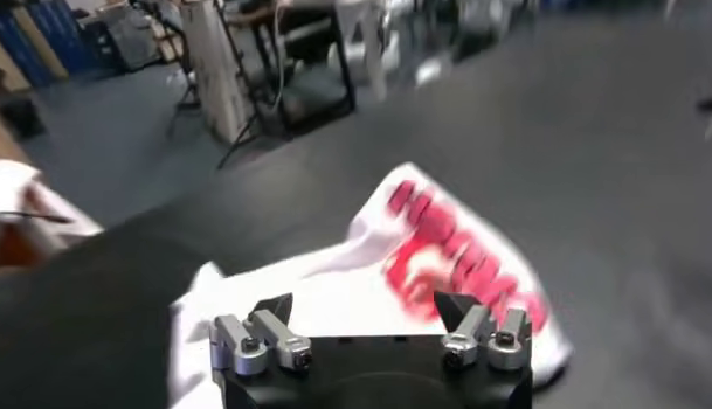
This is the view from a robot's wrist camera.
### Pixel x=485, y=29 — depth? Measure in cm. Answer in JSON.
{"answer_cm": 202.4}

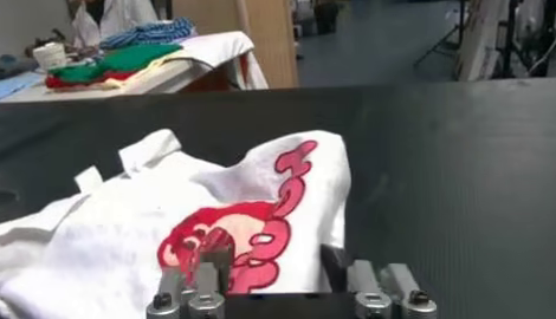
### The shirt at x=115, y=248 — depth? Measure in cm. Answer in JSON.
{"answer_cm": 24.6}

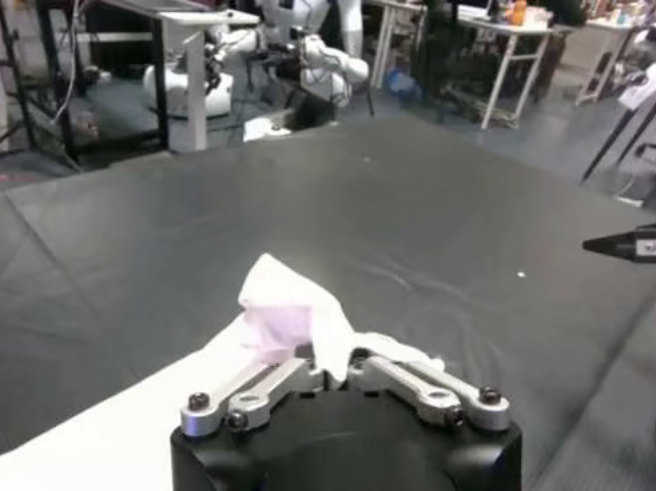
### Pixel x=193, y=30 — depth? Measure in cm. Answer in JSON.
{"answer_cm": 152.8}

